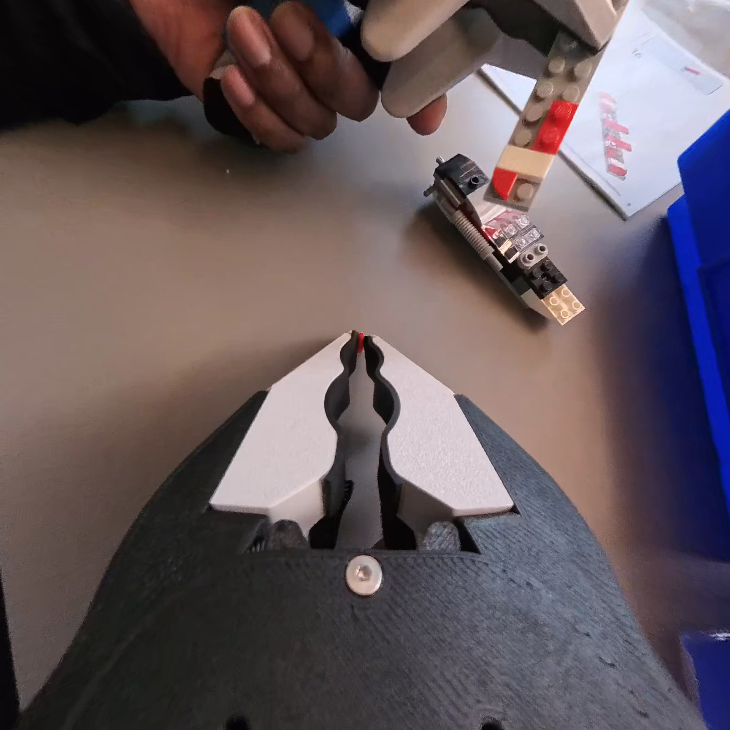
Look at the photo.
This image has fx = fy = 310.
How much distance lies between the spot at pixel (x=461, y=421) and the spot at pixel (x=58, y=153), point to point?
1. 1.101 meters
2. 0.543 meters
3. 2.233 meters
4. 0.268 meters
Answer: 4.
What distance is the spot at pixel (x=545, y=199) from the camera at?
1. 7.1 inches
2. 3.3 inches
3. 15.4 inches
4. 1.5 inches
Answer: 1.
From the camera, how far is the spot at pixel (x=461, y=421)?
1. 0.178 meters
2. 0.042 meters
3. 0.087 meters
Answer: 3.
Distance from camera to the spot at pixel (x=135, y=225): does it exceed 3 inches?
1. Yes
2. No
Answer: 1.
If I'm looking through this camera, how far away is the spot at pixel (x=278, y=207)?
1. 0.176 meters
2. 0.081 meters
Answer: 1.
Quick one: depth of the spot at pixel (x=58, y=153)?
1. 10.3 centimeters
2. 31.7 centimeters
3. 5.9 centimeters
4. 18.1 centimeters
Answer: 4.
